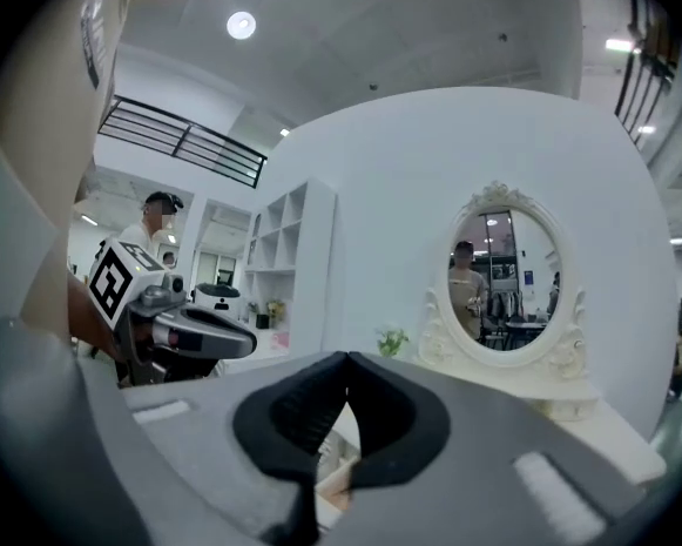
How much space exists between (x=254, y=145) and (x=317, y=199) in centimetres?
375.2

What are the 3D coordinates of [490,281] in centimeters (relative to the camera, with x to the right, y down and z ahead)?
(60.8, 4.2, 59.3)

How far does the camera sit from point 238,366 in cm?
76.4

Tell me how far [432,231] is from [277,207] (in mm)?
1391

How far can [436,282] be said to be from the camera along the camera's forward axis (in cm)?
70.6

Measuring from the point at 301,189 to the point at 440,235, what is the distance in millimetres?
1041

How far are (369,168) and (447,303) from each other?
101.9 centimetres

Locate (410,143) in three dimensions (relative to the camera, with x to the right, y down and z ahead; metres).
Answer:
(0.436, -0.817, 0.914)

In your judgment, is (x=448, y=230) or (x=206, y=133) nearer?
(x=448, y=230)

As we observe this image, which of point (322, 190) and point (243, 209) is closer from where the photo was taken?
point (322, 190)

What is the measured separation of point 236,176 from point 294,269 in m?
3.011

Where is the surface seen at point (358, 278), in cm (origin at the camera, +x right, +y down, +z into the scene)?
(10.5, 3.6, 105.2)

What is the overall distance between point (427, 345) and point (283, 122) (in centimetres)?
514.6

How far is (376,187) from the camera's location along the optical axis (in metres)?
1.059

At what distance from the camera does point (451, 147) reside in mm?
728

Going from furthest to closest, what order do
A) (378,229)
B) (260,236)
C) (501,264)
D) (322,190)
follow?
(260,236)
(322,190)
(378,229)
(501,264)

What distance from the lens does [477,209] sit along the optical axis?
1.990ft

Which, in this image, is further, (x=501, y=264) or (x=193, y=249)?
(x=193, y=249)

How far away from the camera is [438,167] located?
778 mm

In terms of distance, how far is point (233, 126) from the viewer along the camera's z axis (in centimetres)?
288.2

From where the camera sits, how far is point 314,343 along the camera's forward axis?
114.5cm

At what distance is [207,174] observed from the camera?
233.3 cm

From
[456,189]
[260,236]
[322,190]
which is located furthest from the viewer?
[260,236]
